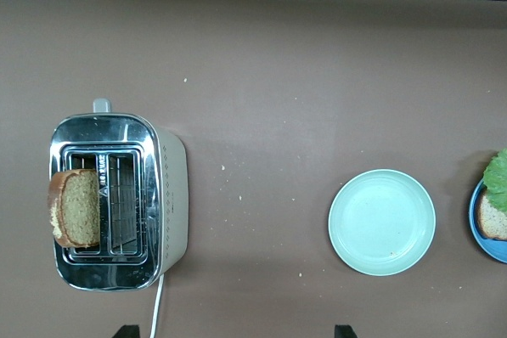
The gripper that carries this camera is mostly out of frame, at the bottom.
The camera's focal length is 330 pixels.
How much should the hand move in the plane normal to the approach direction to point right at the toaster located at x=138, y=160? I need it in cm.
In the gripper's own frame, pointing the fingers straight at the toaster located at x=138, y=160 calls for a shift of 15.3 centimetres to the left and 10.0 centimetres up.

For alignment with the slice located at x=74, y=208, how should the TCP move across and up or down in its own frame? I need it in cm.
Aligning the claw with the slice located at x=74, y=208 in the gripper's own frame takes 23.2 centimetres to the left and 3.8 centimetres up.

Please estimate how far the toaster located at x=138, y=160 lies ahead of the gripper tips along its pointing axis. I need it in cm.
The approach depth from the fingertips to the toaster located at x=138, y=160 is about 29.0 centimetres.

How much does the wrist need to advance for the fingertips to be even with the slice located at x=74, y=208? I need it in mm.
Depth-wise, along the approach, the slice located at x=74, y=208 lies in front of the fingers by 267 millimetres.

